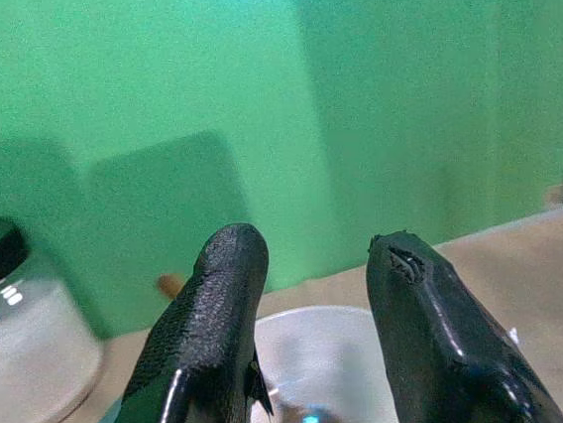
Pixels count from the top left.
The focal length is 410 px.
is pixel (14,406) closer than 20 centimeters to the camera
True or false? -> false
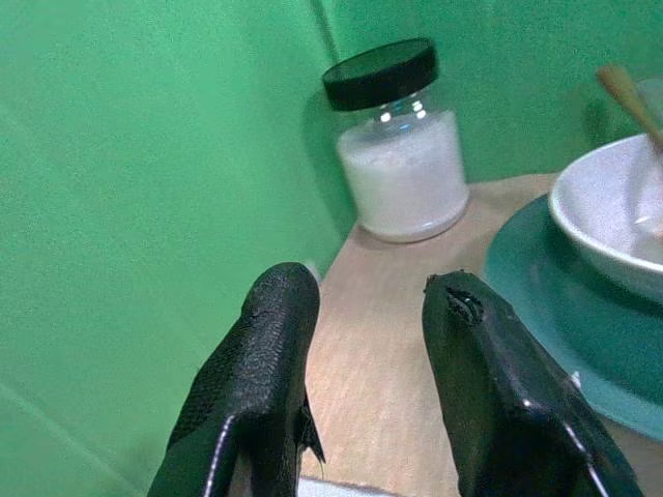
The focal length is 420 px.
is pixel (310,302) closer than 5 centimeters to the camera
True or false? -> false
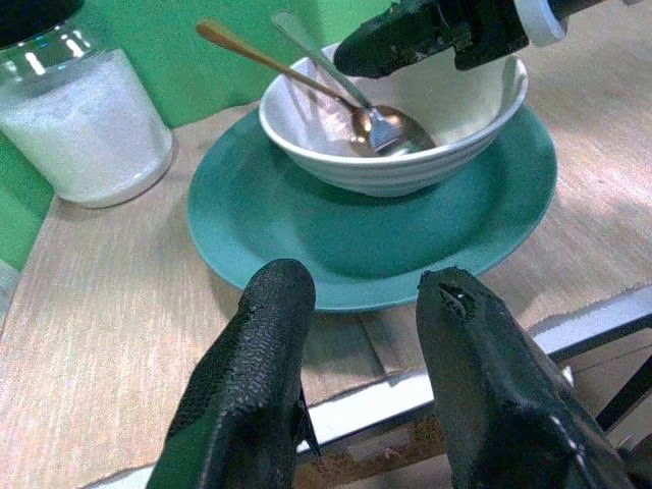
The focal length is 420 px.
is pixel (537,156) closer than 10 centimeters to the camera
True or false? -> false
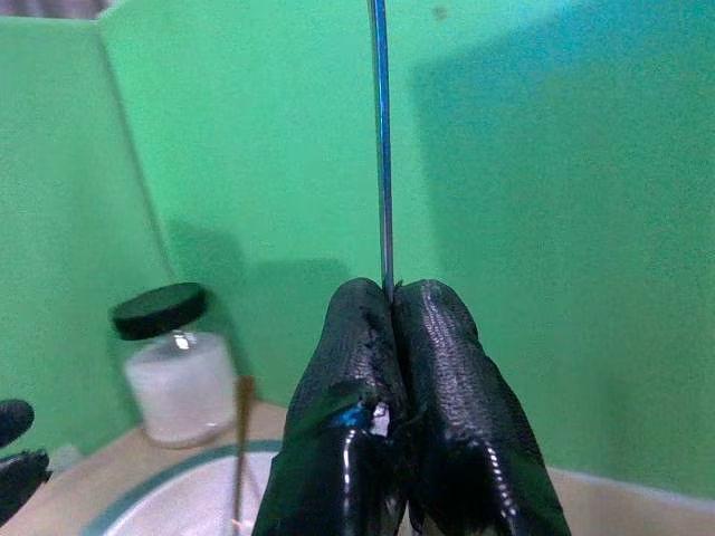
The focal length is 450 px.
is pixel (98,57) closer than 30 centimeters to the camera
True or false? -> false
